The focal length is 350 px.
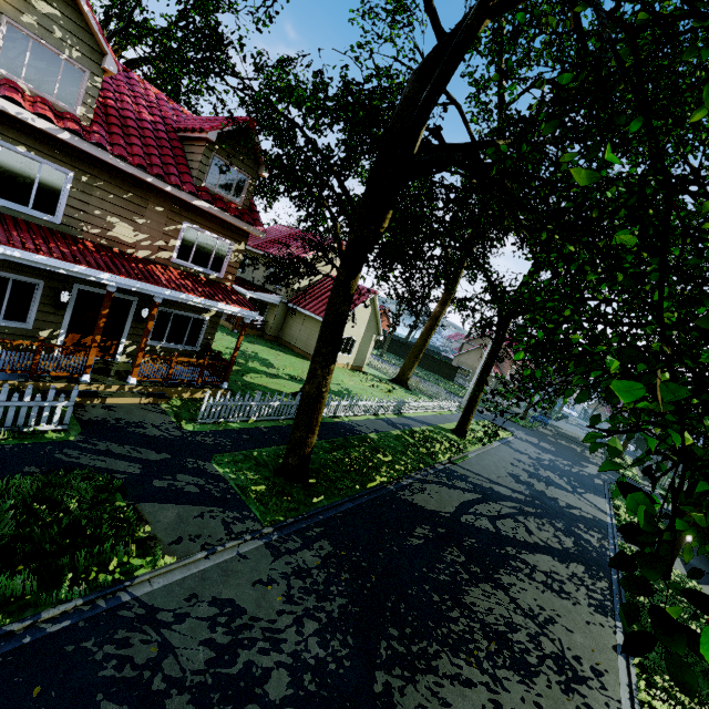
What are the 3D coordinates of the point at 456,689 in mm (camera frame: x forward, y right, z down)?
(5848, 1690, 5528)

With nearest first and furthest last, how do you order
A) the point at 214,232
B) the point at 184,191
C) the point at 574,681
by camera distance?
the point at 574,681 < the point at 184,191 < the point at 214,232

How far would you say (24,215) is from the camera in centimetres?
890

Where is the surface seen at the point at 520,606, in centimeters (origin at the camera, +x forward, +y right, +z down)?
(855, 400, 608)

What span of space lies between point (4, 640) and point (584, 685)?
9642 millimetres

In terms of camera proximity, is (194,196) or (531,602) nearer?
(531,602)

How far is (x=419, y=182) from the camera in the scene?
1584 centimetres

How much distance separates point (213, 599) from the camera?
573 cm

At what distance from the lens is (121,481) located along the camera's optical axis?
718 centimetres

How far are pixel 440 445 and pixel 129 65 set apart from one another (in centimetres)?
3101

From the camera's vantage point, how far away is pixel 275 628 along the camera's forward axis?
18.6 feet

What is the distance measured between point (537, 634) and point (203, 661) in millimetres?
7136

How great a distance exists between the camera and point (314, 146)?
8984 mm

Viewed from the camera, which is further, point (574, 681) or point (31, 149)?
point (31, 149)

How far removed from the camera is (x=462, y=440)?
21672 mm

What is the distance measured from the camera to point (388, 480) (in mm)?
12352

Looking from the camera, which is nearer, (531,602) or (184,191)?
(531,602)

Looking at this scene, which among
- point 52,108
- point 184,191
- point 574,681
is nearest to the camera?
point 574,681

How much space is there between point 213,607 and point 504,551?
8.80 metres

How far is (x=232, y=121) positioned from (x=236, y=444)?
9.74m

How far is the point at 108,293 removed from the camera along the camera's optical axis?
9.27 metres

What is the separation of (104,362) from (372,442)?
10.2m

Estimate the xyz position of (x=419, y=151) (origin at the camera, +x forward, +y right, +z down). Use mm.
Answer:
(8219, 1502, -4713)
